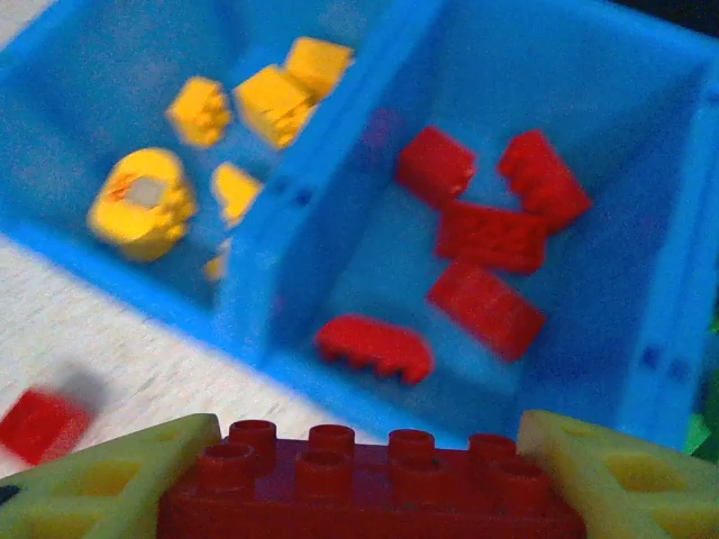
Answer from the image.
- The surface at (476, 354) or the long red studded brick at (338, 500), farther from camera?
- The surface at (476, 354), by depth.
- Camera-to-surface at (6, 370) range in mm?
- Looks like 253 mm.
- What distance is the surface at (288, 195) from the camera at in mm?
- The surface at (288, 195) sits about 174 mm away.
